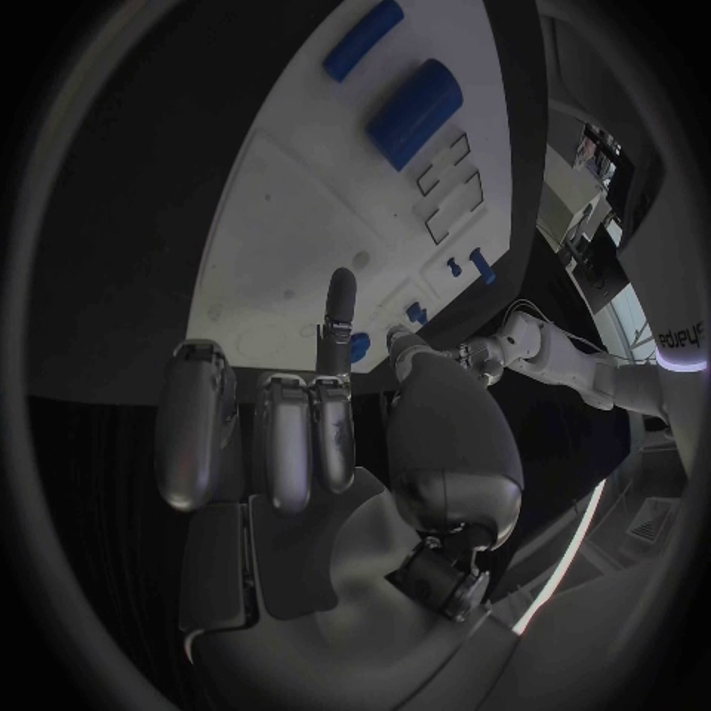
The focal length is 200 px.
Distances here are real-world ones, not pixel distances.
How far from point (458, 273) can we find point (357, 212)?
160 mm

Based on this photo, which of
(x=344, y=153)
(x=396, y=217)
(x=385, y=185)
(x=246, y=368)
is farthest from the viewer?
(x=246, y=368)

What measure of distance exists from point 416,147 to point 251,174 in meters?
0.10

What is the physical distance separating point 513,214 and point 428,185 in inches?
8.18

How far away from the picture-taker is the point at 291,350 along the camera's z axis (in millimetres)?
261

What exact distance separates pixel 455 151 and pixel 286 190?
13.7 cm

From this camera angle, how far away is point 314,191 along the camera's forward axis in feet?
0.37

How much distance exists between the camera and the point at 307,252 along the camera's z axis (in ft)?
0.49

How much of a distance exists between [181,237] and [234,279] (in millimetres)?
50

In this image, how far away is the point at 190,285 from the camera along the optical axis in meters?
0.13

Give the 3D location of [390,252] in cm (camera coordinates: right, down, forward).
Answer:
(4.2, -8.8, 20.1)

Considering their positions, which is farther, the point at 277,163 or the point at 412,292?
the point at 412,292

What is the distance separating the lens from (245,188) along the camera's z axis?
92 mm

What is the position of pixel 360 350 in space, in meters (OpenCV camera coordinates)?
(0.015, -0.006, 0.314)

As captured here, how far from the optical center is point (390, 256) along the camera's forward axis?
206 millimetres

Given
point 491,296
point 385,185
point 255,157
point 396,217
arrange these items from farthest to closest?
1. point 491,296
2. point 396,217
3. point 385,185
4. point 255,157

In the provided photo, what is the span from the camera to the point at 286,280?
0.523 ft

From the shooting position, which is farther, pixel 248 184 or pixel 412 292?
pixel 412 292

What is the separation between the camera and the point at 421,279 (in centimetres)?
25.9

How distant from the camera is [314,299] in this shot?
194 mm

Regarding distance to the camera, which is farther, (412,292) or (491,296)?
(491,296)

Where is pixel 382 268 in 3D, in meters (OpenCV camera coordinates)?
(0.036, -0.078, 0.216)

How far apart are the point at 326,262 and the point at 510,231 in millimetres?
320
